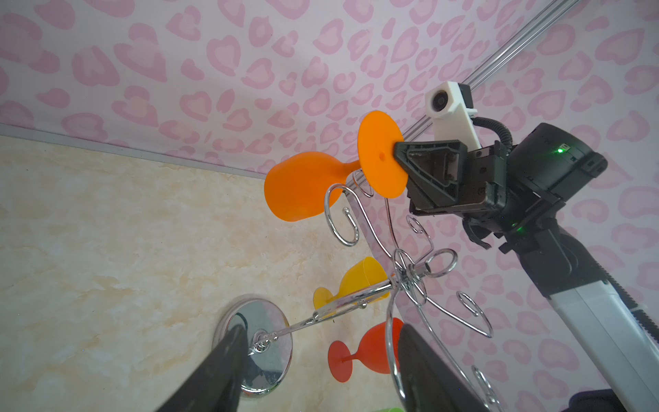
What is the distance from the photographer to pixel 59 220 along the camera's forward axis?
0.326 meters

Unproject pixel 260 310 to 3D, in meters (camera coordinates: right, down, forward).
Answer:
(-0.113, 0.183, 0.433)

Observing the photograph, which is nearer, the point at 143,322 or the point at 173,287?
the point at 143,322

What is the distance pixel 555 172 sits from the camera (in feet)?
0.799

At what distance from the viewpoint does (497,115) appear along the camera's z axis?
0.678m

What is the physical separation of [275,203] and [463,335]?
2.455ft

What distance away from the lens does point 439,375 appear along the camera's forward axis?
6.5cm

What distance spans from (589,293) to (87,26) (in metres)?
0.676

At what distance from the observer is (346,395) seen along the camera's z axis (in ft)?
1.592

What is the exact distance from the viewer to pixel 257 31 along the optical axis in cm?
39.4

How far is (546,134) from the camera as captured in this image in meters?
0.248

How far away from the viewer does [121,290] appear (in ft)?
1.091

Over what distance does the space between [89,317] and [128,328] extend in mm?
45

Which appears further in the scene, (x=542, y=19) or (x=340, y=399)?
(x=542, y=19)

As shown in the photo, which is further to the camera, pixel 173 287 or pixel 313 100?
pixel 313 100

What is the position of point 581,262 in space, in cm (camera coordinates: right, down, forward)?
(27.6, 5.6, 24.3)

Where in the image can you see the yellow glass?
[359, 275]

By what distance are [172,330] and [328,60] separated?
1.777 feet
